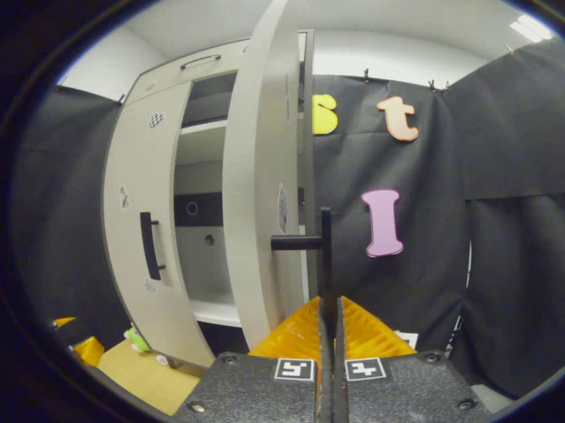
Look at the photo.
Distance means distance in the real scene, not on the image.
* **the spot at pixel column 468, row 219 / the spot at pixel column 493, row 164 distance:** 0.331 m
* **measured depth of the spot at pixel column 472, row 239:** 0.700 m
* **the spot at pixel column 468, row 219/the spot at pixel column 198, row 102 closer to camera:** the spot at pixel column 198, row 102
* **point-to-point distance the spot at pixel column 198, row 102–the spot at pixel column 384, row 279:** 1.010 m
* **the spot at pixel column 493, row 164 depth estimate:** 0.535 m
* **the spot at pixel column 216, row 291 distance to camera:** 0.679 m
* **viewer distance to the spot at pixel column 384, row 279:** 0.807 m
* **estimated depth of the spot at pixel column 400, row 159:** 0.799 m
